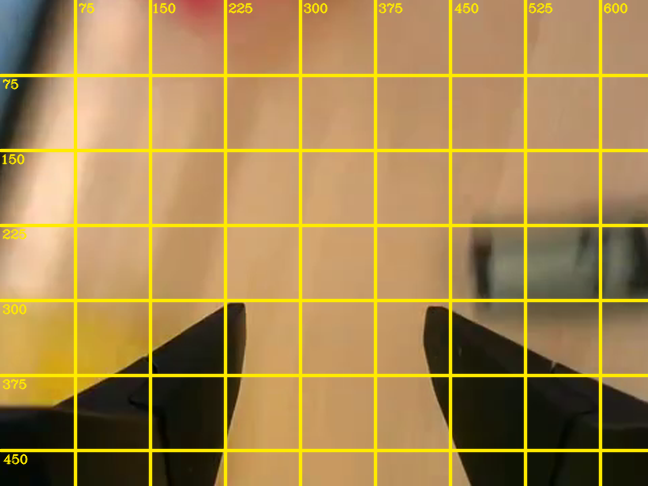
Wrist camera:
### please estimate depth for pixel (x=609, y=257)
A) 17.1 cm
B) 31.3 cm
A

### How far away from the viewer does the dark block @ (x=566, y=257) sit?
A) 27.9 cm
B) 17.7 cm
B

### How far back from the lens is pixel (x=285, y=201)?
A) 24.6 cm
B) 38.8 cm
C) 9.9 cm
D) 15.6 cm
A

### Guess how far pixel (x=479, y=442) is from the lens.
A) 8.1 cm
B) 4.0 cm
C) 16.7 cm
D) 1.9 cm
A

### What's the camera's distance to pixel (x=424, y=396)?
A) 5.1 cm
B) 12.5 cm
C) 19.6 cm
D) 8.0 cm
C

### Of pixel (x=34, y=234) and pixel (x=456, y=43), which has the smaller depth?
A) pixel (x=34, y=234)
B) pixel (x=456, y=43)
B

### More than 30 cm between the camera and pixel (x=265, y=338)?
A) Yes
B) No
B

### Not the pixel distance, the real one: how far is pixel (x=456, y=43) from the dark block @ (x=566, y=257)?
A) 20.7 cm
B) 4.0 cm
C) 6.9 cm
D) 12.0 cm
D

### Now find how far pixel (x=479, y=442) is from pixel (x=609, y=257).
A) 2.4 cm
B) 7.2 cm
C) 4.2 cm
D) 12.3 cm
D

